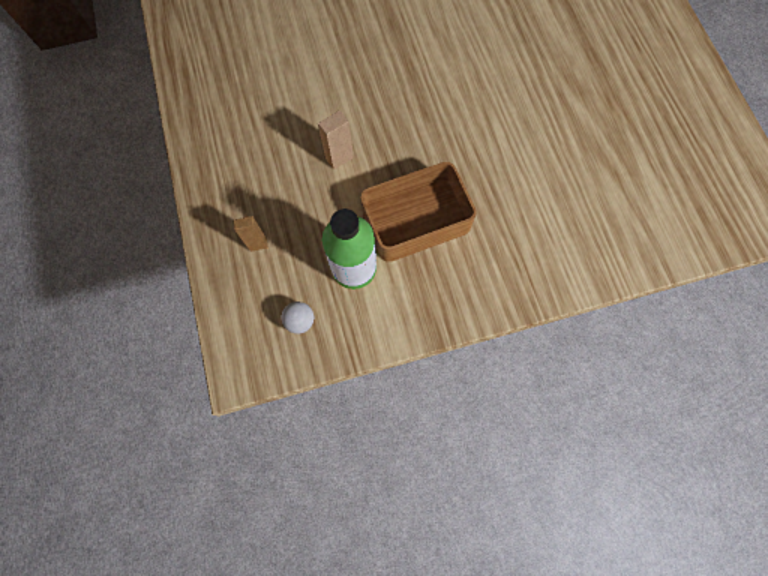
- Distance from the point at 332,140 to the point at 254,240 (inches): 6.4 in
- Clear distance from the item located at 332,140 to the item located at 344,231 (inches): 4.7 in
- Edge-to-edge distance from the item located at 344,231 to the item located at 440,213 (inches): 0.3 in
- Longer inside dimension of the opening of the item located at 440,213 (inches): 4.9 in
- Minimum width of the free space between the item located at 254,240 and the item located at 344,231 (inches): 3.5 in
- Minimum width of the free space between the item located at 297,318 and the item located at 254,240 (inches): 3.6 in
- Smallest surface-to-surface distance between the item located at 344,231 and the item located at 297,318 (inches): 1.9 in
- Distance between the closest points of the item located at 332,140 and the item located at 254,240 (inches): 5.4 in
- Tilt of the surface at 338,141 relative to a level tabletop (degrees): 90°
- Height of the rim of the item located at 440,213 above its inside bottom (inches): 1.7 in
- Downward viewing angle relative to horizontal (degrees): 73°
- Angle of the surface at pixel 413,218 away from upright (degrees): 90°
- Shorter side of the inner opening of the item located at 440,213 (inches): 3.3 in
